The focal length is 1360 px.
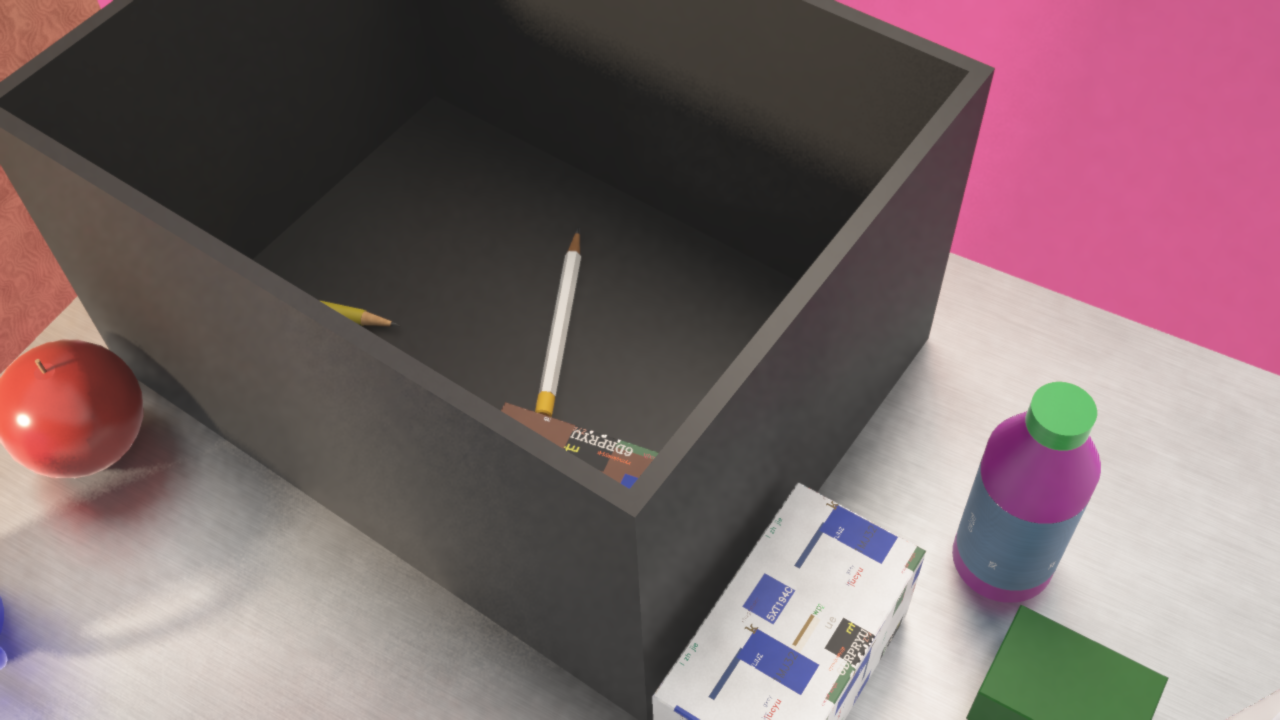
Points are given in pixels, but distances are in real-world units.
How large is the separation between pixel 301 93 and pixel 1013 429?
18.89 inches

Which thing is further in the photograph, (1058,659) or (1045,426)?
(1058,659)

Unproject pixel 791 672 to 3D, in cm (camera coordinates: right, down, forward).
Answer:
(7.1, 14.6, 63.3)

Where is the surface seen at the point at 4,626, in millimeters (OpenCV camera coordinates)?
(-346, 145, 739)

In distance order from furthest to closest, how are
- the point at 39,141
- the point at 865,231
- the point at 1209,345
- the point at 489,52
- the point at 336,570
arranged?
the point at 1209,345, the point at 489,52, the point at 336,570, the point at 39,141, the point at 865,231

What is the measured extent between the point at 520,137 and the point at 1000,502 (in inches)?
17.28

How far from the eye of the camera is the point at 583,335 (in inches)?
33.07

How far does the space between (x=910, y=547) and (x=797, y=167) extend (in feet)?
0.778

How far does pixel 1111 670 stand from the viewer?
0.670m

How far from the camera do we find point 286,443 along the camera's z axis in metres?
0.734

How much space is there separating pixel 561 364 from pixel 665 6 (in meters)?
0.221

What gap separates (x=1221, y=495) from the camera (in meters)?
0.766

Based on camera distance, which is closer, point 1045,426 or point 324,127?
point 1045,426

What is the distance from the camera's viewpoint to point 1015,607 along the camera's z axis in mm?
730

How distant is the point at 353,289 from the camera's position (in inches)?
34.11

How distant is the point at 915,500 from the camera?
770mm

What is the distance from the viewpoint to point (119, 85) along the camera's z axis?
2.369ft
